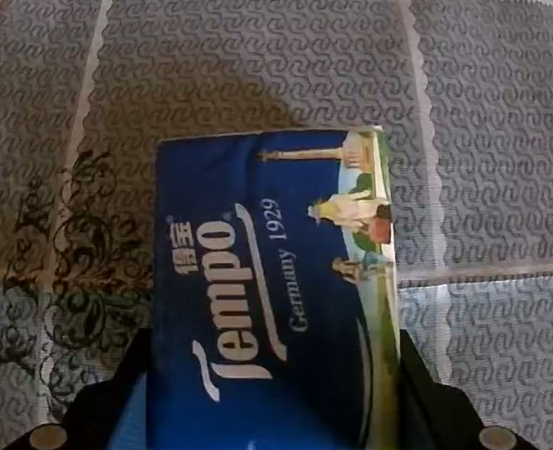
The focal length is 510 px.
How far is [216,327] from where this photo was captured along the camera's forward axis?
9.8 centimetres

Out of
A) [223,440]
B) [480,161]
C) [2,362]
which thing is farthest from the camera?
[480,161]

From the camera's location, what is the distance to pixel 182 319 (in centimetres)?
9.9

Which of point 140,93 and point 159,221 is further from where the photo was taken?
point 140,93

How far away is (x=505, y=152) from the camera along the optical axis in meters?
0.143

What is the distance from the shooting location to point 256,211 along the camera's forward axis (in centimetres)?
10.4

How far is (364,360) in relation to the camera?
9.6 centimetres

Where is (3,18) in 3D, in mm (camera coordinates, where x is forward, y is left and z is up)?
(154, 100, 75)

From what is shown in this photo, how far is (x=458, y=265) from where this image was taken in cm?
13.0

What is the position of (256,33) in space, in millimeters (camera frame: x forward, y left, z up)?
(153, 6, 61)

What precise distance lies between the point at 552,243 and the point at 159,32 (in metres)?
0.139

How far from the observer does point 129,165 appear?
13.8 cm

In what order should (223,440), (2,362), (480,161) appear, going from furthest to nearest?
(480,161)
(2,362)
(223,440)

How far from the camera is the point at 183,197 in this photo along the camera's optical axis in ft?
0.348

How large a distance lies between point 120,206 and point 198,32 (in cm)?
6.3

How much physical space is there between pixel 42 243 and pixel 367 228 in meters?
0.088

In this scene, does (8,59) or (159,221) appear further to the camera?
(8,59)

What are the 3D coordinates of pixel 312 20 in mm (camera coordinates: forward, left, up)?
(156, -12, 67)

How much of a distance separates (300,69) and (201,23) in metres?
0.037

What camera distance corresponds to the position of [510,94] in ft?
0.491

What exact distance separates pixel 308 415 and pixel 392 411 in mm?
17

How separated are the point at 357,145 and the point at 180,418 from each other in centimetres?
6.8

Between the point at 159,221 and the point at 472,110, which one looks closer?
the point at 159,221
